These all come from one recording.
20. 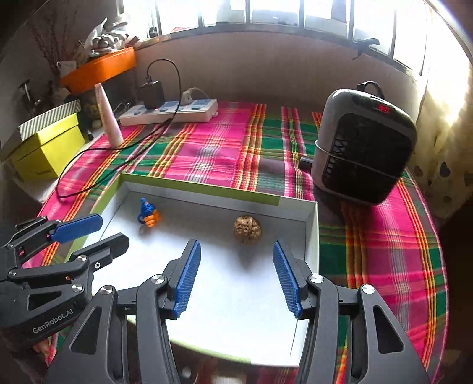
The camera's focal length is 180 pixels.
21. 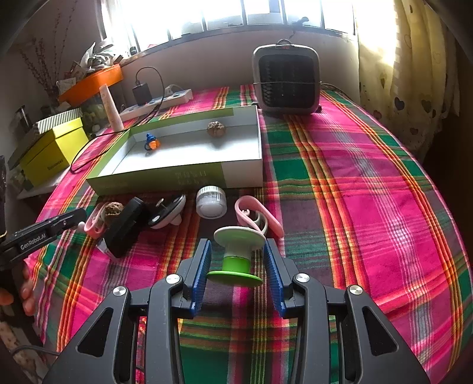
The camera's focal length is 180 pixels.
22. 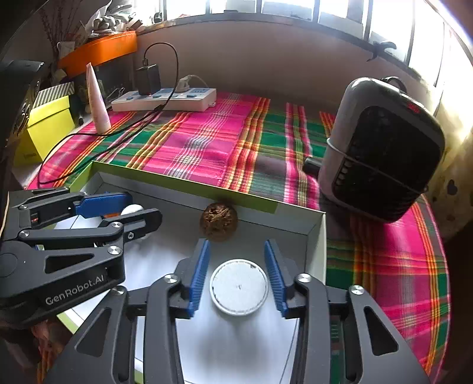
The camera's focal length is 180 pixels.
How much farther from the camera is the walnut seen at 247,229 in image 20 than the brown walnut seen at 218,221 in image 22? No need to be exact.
0.03 m.
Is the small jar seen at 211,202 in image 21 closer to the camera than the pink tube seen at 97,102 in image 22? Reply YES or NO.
YES.
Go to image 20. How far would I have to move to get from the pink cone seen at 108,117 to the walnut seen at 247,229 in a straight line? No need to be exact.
0.33 m.
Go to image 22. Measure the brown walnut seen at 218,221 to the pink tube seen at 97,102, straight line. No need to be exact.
0.31 m.
